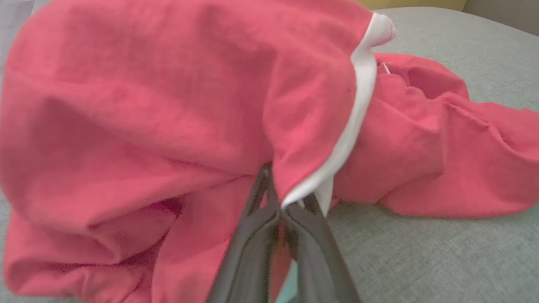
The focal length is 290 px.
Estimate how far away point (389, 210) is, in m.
0.150
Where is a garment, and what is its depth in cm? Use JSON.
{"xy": [195, 72], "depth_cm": 8.7}
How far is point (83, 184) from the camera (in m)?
0.091
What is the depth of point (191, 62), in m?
0.086
